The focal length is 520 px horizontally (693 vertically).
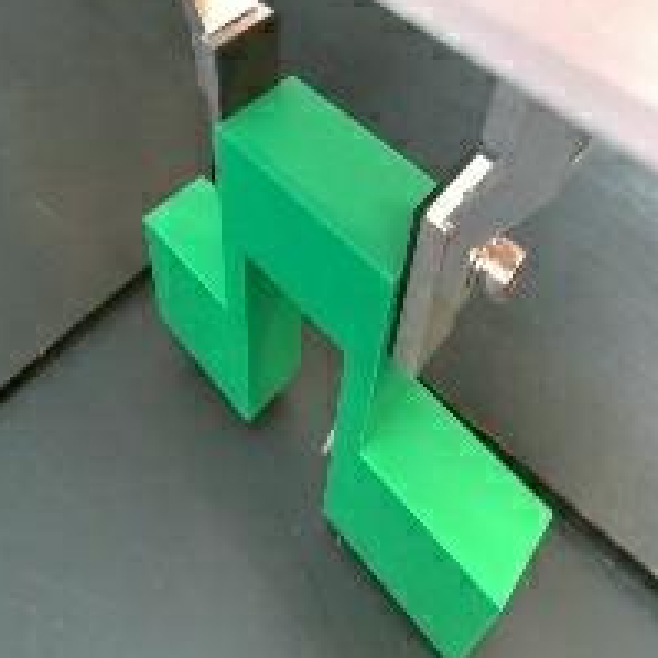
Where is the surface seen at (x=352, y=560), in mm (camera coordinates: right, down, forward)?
(9, 66, 196)

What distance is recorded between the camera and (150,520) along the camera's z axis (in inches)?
7.80

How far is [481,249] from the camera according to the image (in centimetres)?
11.4

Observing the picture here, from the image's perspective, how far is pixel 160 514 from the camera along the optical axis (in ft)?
0.655

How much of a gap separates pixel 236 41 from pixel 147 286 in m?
0.144

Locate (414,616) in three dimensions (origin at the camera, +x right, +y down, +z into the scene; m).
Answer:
(0.030, 0.076, 0.181)

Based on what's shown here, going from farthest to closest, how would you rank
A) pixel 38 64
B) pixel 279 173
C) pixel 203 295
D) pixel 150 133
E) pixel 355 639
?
pixel 150 133
pixel 38 64
pixel 203 295
pixel 355 639
pixel 279 173

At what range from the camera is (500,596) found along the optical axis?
0.500ft

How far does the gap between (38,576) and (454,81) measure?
0.225 metres

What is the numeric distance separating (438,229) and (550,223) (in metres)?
0.121

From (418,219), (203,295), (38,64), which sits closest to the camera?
(418,219)

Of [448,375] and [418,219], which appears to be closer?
[418,219]

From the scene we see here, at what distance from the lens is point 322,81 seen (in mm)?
258

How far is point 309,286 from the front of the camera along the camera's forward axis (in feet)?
0.497

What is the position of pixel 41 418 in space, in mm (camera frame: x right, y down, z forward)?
(-127, 30, 219)

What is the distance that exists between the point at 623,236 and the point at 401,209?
0.364 feet

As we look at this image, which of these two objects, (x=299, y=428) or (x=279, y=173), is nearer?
(x=279, y=173)

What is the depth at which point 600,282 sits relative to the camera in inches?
8.07

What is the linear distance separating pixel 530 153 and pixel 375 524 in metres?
0.114

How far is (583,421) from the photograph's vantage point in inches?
7.94

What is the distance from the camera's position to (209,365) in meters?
0.229

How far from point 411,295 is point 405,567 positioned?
8.6cm

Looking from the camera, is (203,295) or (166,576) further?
(203,295)
